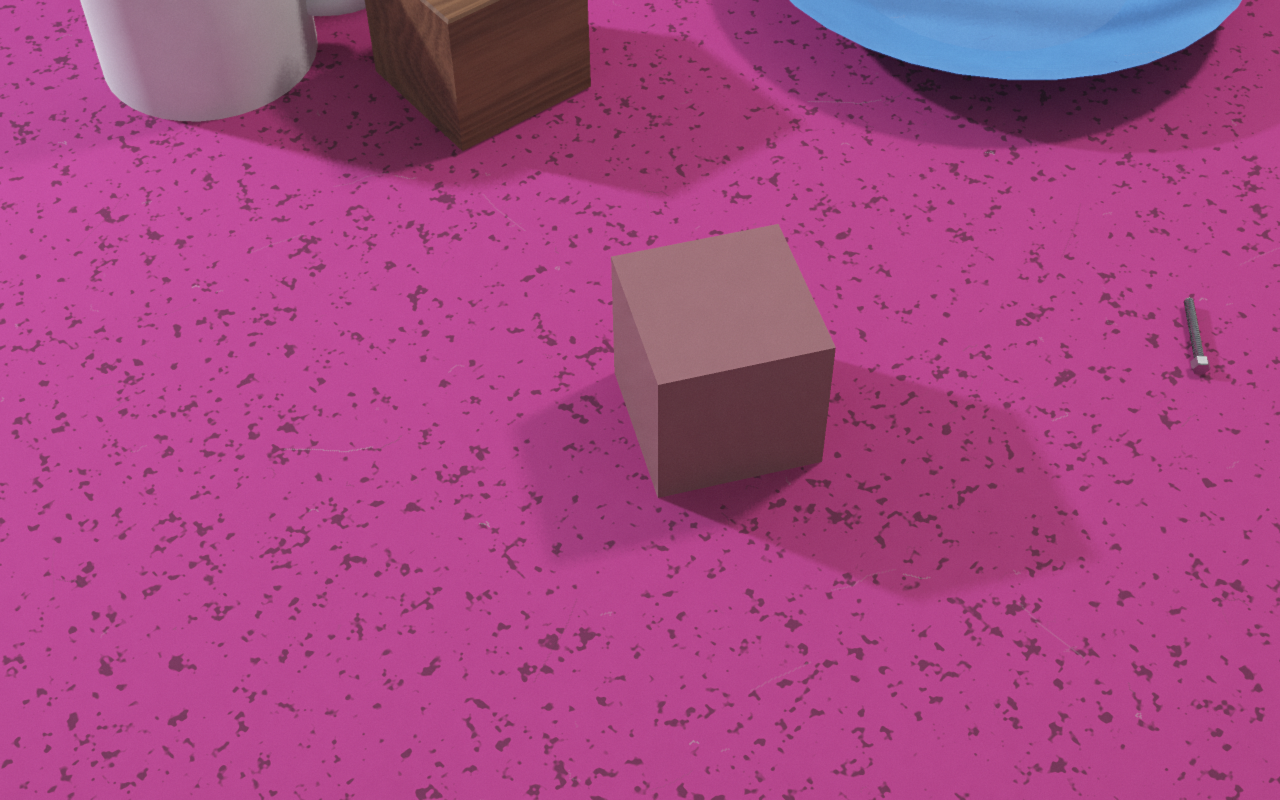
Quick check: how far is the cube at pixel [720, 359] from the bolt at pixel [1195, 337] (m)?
~0.154 meters
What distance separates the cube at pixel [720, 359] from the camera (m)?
It's 0.430 meters away.
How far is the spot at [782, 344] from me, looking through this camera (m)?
Close to 0.433 meters.
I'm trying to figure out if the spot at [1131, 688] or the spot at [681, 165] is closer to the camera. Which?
The spot at [1131, 688], by the look of it.
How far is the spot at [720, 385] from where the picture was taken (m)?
Around 0.431 meters.
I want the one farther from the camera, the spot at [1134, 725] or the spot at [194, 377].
The spot at [194, 377] is more distant.
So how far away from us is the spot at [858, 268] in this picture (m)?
Maybe 0.516 meters.
